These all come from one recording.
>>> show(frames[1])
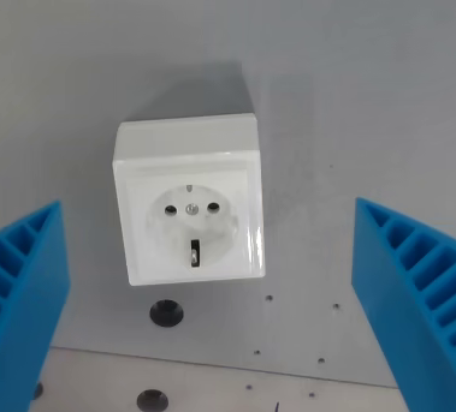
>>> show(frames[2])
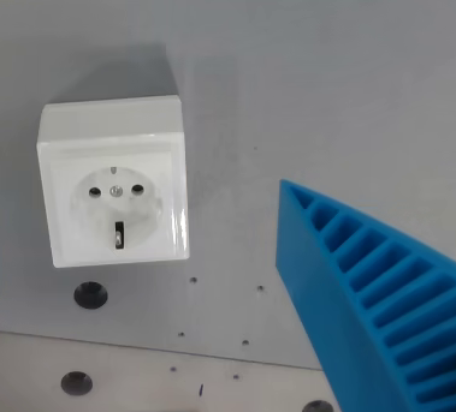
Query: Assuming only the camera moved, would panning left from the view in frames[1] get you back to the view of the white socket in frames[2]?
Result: No.
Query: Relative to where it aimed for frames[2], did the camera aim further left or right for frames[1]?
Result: Left.
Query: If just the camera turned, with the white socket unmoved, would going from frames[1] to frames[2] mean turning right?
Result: Yes.
